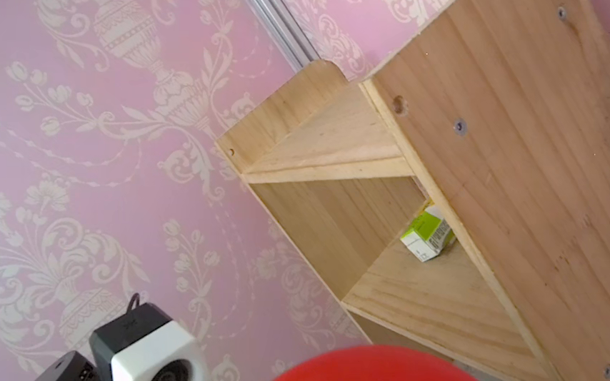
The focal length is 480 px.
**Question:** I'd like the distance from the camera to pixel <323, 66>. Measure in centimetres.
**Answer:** 67.2 cm.

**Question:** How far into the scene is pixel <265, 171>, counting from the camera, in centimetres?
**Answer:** 54.8 cm.

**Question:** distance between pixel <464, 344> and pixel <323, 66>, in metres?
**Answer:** 0.394 m.

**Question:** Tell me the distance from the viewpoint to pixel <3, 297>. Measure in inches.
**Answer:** 27.0 in.

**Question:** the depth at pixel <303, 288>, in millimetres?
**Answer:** 848 mm.

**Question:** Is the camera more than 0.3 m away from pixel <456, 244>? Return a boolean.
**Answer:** True

